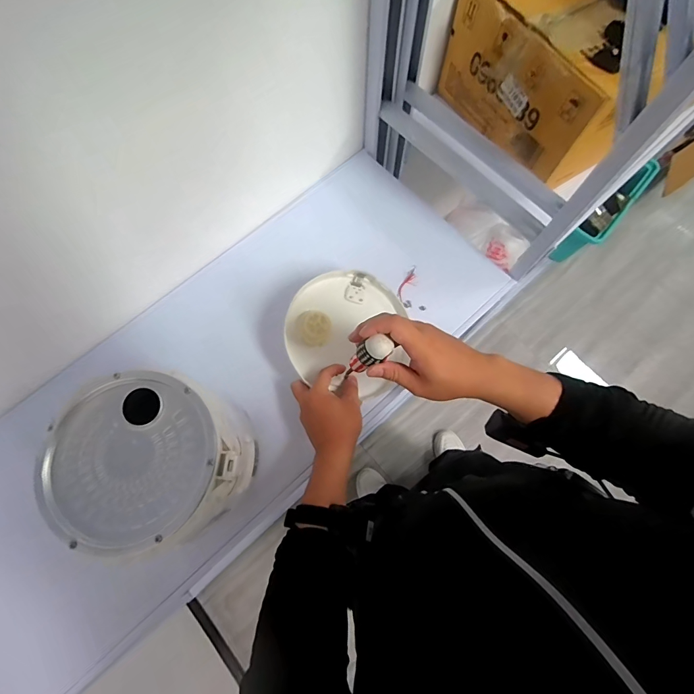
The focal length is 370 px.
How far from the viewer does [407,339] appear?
0.382 m

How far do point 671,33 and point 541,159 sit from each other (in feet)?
1.039

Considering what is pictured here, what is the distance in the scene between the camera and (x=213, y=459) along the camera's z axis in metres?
0.400

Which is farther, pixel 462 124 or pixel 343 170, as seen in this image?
pixel 343 170

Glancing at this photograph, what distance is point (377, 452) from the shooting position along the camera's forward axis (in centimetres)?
160.7

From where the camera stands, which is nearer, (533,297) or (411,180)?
(411,180)

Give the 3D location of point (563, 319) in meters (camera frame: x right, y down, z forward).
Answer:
(1.158, -0.146, 1.977)

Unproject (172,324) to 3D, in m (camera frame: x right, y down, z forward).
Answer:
(-0.359, -0.047, 0.764)

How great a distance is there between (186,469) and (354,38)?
2.147 feet

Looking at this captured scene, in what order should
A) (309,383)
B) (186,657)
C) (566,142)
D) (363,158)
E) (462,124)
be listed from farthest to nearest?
(186,657) > (363,158) > (462,124) > (566,142) > (309,383)

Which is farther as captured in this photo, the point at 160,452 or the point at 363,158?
the point at 363,158

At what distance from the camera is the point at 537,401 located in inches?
15.49

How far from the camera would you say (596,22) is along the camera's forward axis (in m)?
0.591

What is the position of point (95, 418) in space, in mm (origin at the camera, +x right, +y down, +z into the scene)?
(-284, 81, 419)

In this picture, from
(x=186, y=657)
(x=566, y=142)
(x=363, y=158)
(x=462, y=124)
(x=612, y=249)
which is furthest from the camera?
(x=612, y=249)

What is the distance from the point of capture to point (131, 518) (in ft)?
1.280

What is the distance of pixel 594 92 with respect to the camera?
0.551m

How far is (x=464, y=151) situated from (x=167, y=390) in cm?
60.8

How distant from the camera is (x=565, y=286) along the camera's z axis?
1897mm

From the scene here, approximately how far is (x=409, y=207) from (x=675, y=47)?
1.469 ft

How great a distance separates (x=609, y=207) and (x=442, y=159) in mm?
1090

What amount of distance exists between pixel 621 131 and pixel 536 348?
1.863 meters

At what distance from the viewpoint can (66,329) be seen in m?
0.741
